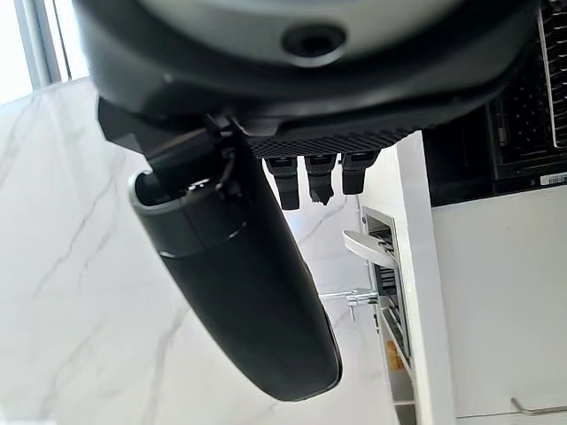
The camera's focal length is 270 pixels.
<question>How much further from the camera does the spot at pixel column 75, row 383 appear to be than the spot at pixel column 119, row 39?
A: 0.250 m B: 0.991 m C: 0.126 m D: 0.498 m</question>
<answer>B</answer>
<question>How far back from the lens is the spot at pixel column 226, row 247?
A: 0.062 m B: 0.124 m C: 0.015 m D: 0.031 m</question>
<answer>A</answer>
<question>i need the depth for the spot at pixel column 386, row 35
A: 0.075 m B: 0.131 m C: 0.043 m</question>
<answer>C</answer>
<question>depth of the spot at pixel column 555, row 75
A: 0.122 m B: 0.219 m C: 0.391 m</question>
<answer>C</answer>
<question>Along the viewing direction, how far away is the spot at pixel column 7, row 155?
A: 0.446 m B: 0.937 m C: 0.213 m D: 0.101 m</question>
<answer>B</answer>
